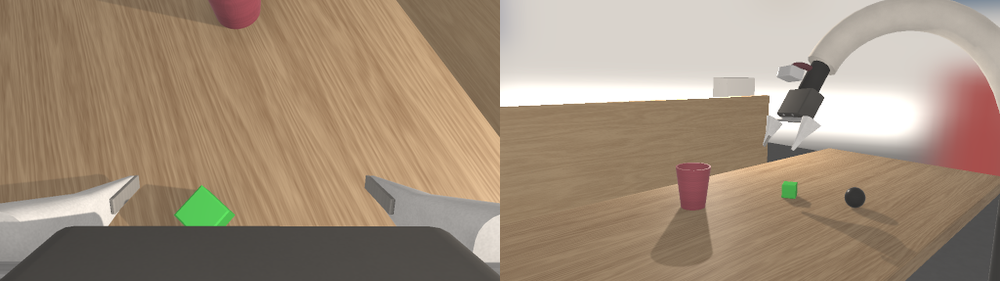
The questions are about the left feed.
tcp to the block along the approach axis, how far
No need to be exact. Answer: I'd say 0.06 meters.
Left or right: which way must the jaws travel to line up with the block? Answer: left
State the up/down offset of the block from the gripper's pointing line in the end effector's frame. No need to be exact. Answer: You need 0.04 meters down.
